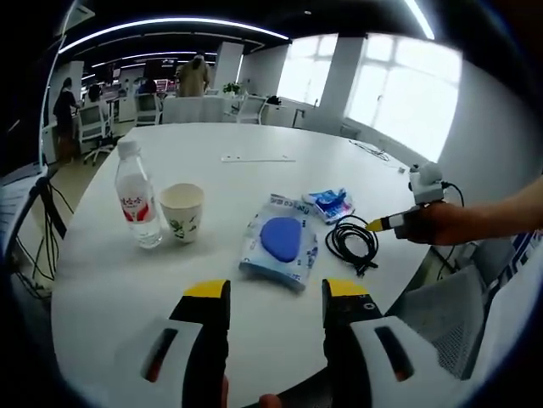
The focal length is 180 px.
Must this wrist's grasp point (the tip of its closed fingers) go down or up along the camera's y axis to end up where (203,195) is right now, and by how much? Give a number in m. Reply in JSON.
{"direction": "up", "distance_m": 0.062}

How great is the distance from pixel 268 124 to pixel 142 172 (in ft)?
11.283

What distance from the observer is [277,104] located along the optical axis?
3301mm

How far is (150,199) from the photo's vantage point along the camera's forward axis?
0.656ft

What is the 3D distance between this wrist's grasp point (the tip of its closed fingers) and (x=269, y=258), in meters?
0.156

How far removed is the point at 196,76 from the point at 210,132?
2.046m

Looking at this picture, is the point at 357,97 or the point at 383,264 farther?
the point at 357,97

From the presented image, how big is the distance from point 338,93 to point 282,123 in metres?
1.330

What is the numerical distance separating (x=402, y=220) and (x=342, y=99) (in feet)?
10.134

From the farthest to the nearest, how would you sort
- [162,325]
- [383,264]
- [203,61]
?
[203,61] → [383,264] → [162,325]

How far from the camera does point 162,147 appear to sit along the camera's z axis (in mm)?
557

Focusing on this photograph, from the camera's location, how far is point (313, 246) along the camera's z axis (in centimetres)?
31.8

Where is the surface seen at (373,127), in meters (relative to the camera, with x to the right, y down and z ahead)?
(1.498, -1.150, 2.305)

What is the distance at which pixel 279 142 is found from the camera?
86.1cm

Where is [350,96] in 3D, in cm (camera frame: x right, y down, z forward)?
(125.4, -179.1, 246.2)

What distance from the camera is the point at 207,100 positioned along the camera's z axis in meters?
1.003

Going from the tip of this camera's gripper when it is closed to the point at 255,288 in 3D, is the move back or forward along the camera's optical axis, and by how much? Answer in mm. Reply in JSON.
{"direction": "forward", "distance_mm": 109}

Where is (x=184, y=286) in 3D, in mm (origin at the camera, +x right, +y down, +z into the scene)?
(-127, 116, 204)

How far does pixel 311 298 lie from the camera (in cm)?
23.5

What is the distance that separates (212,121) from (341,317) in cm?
127.6

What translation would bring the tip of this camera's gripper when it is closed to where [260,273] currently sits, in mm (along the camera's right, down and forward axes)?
(-20, 49, 115)

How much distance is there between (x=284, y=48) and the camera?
355.7cm

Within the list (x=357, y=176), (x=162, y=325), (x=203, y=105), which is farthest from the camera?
(x=203, y=105)

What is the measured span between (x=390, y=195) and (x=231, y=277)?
2.331 ft

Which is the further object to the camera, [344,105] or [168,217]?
[344,105]

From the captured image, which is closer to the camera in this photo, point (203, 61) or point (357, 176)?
point (357, 176)

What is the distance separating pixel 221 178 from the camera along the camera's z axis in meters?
0.458
